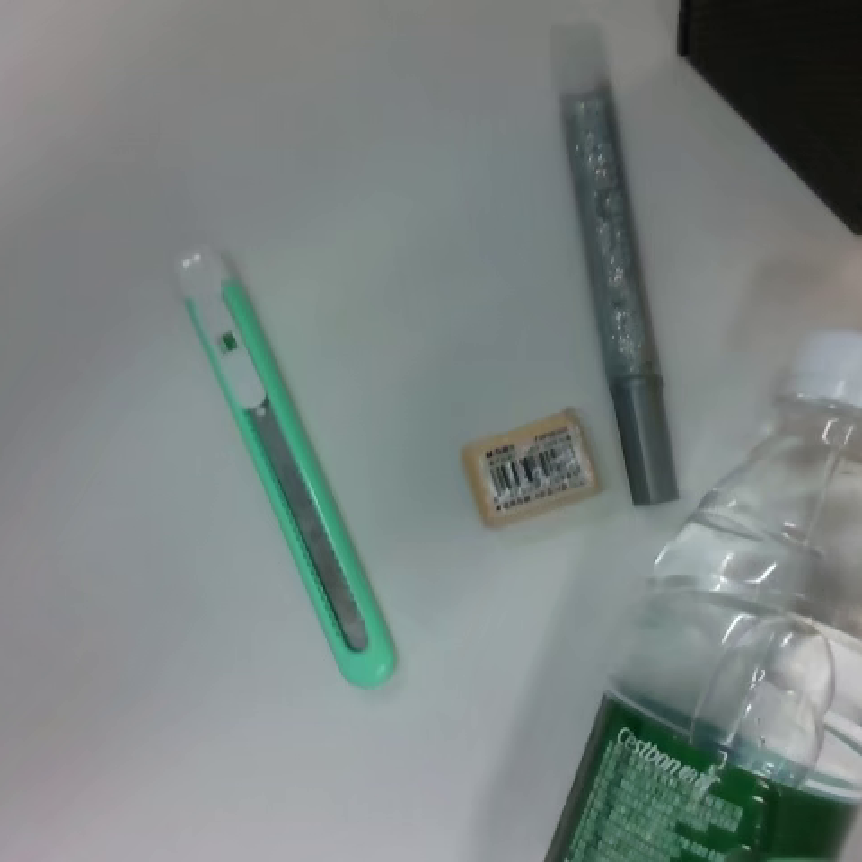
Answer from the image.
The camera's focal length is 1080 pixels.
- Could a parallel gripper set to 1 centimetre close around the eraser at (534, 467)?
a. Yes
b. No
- b
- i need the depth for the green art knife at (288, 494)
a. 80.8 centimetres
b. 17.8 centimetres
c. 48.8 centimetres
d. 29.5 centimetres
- d
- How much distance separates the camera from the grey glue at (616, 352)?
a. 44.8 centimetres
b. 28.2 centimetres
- b
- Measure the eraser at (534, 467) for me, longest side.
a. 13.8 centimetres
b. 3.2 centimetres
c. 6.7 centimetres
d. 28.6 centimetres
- b
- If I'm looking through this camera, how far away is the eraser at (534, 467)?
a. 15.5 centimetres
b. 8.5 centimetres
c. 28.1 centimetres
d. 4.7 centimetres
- c
